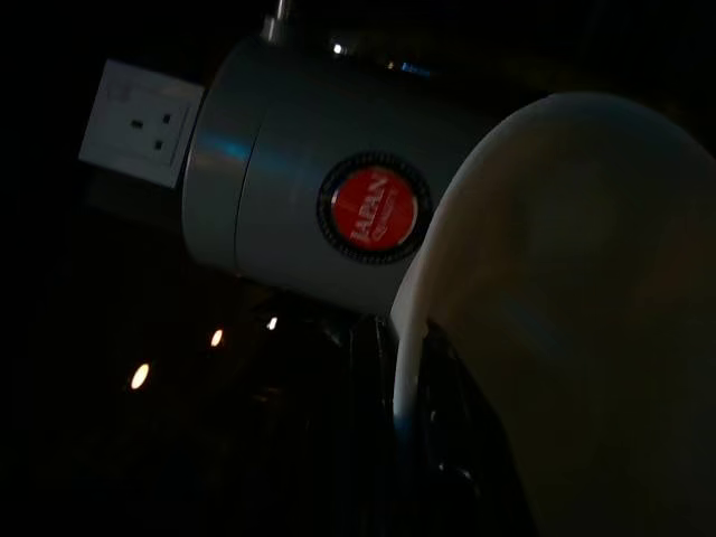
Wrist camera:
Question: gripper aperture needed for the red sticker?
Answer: 1.4 in

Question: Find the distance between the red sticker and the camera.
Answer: 7.5 in

